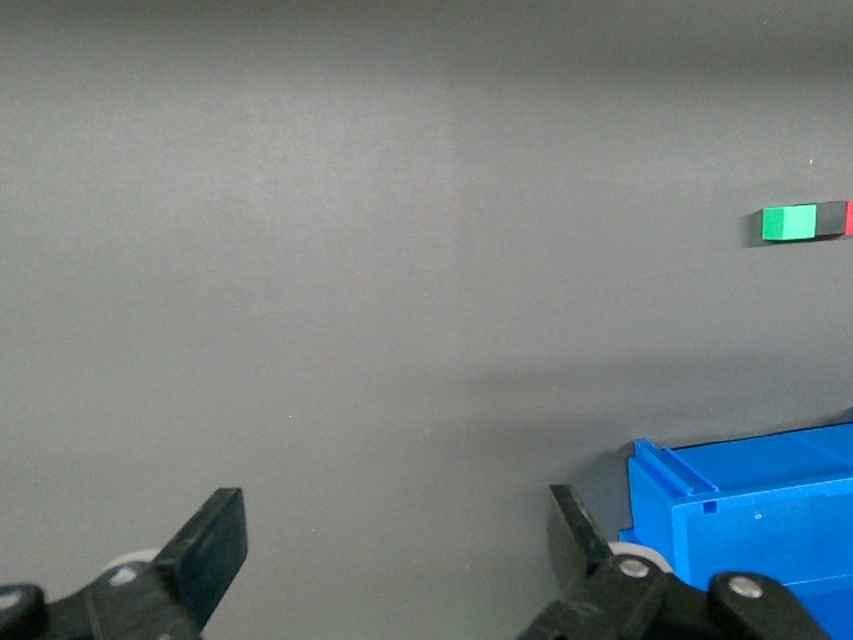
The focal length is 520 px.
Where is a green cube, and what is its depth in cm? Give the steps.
Pixel: (783, 223)
Endpoints: (789, 206), (789, 239)
Size in pixels = 239 - 206 = 33 px
Actual size ≈ 3.6 cm
Distance = focal length · actual size / size in pixels = 520 · 3.6 / 33 = 56.7 cm
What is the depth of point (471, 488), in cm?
61.5
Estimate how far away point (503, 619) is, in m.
0.639
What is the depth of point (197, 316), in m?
0.576
